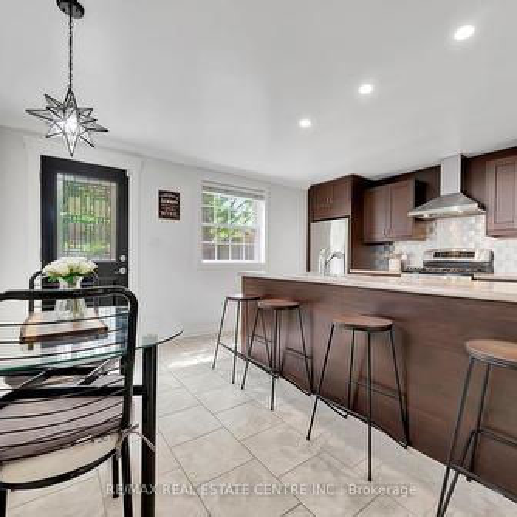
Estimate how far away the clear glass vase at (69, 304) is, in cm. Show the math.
Opposite edges: (71, 275), (71, 319)
True size ≈ 22.7 cm
Size in pixels = 319 - 275 = 44 px
Focal length ≈ 300 px
Distance from the camera = focal length * true size / size in pixels = 300 * 22.7 / 44 = 154.8 cm
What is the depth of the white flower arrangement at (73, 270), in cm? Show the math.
Opposite edges: (42, 270), (96, 270)
True size ≈ 27.1 cm
Size in pixels = 96 - 42 = 54 px
Distance from the camera = focal length * true size / size in pixels = 300 * 27.1 / 54 = 150.6 cm
